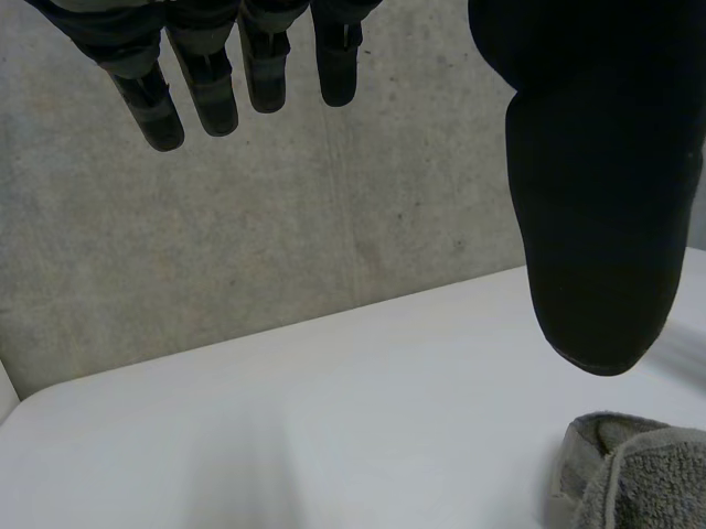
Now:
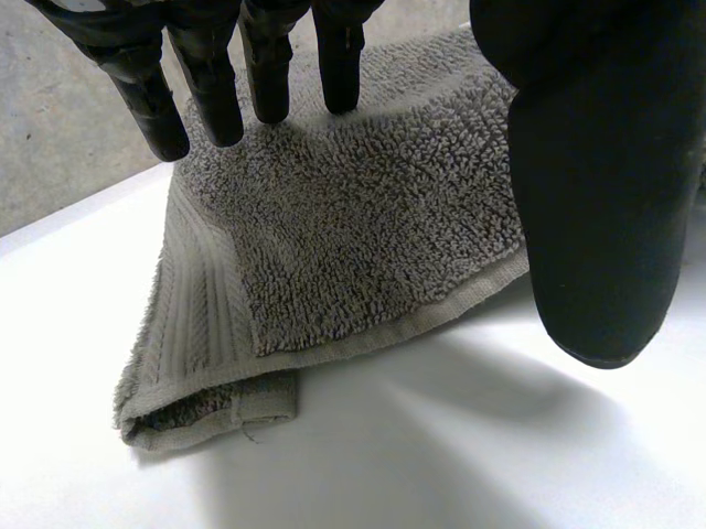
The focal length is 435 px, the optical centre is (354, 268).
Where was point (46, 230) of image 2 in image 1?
[223, 371]
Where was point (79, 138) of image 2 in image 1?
[266, 289]
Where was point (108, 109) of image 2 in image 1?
[294, 271]
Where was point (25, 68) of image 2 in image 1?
[249, 236]
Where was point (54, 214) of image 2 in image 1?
[228, 343]
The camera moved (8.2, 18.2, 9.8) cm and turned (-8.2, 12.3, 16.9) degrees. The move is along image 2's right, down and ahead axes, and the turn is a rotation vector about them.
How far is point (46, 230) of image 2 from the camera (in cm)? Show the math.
In image 1: (223, 371)
Lens distortion: small
With the camera's turn undone = (223, 371) rotated by (8.2, -12.3, -16.9) degrees = (150, 363)
Parallax in y = 363 - 230 = 133 px
Pixels from centre = 363 - 268 = 95 px
Depth = (focal length × move down - pixels from centre × move ahead) / parallax = (435 × 18.2 - 95 × 9.8) / 133 = (7917 - 931) / 133 = 6986 / 133 = 52.5 cm
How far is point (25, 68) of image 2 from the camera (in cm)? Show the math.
In image 1: (249, 236)
Lens distortion: small
With the camera's turn undone = (249, 236) rotated by (8.2, -12.3, -16.9) degrees = (126, 218)
Parallax in y = 218 - 68 = 150 px
Pixels from centre = 218 - 268 = -50 px
Depth = (focal length × move down - pixels from centre × move ahead) / parallax = (435 × 18.2 - (-50) × 9.8) / 150 = (7917 - (-490)) / 150 = 8407 / 150 = 56.0 cm
